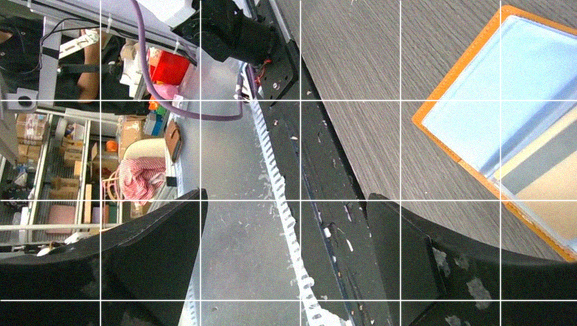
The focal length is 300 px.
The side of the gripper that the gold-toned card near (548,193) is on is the right.
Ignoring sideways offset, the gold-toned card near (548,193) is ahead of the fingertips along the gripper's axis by 0.7 inches.
